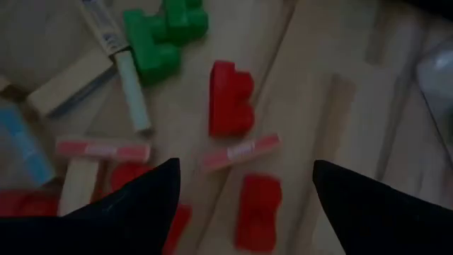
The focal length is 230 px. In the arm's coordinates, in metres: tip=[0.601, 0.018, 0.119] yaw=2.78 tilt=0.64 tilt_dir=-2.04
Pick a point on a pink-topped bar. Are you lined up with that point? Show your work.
Pink-topped bar: at (241, 153)
Where the gripper would land, going straight down: (229, 179)
Error right in the image ≈ 0.010 m
Error up in the image ≈ 0.025 m
Image right, in the arm's axes = (cos(yaw), sin(yaw)) = (cos(2.78), sin(2.78)) = (-0.935, 0.354)
Image up, in the arm's axes = (-sin(yaw), cos(yaw)) = (-0.354, -0.935)
Move = error right · image right + error up · image up = 0.010 · (-0.935, 0.354) + 0.025 · (-0.354, -0.935) = (-0.018, -0.020) m
Target = tip + move = (0.601, 0.018) + (-0.018, -0.020) = (0.583, -0.002) m
Distance to move = √((-0.018)² + (-0.020)²) = 0.027 m
Lined up (within 0.02 m)? 0.027 ≥ 0.02, so no
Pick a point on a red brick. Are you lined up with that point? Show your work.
Red brick: at (230, 98)
Where the gripper would land, going straight down: (229, 179)
Error right in the image ≈ -0.002 m
Error up in the image ≈ 0.071 m
Image right, in the arm's axes = (cos(yaw), sin(yaw)) = (cos(2.78), sin(2.78)) = (-0.935, 0.354)
Image up, in the arm's axes = (-sin(yaw), cos(yaw)) = (-0.354, -0.935)
Move = error right · image right + error up · image up = -0.002 · (-0.935, 0.354) + 0.071 · (-0.354, -0.935) = (-0.023, -0.067) m
Target = tip + move = (0.601, 0.018) + (-0.023, -0.067) = (0.578, -0.049) m
Distance to move = √((-0.023)² + (-0.067)²) = 0.071 m
Lined up (within 0.02 m)? 0.071 ≥ 0.02, so no
